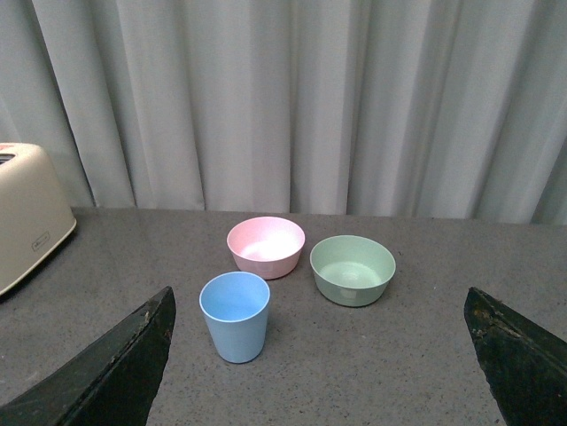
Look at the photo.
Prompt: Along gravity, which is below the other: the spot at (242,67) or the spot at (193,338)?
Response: spot at (193,338)

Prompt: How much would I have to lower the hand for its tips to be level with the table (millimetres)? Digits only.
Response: 280

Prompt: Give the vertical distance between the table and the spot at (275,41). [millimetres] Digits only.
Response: 309

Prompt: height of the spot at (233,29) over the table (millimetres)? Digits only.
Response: 325

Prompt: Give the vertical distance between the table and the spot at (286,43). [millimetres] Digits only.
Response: 305

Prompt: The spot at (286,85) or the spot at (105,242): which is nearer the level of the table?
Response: spot at (105,242)

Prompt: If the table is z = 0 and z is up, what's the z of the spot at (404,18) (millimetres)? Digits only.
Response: 340

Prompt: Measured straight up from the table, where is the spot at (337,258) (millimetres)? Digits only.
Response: 17

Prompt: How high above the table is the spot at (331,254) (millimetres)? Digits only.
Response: 26

